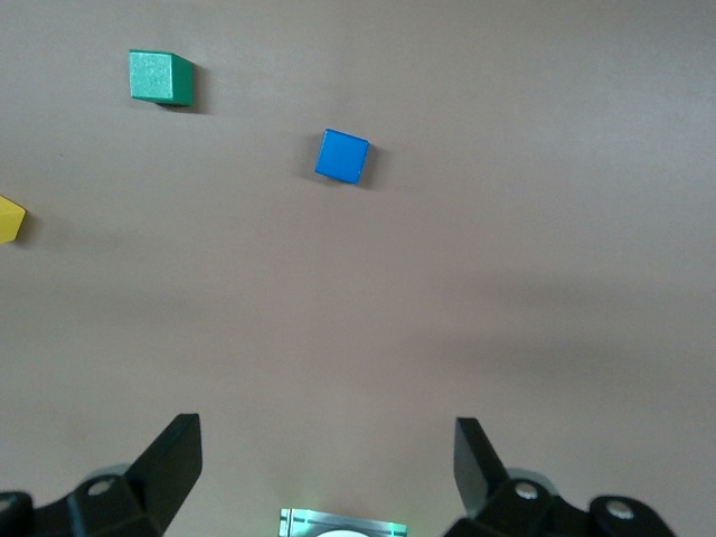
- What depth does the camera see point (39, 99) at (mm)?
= 528
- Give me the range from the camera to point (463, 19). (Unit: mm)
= 484
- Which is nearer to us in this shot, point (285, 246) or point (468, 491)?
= point (468, 491)
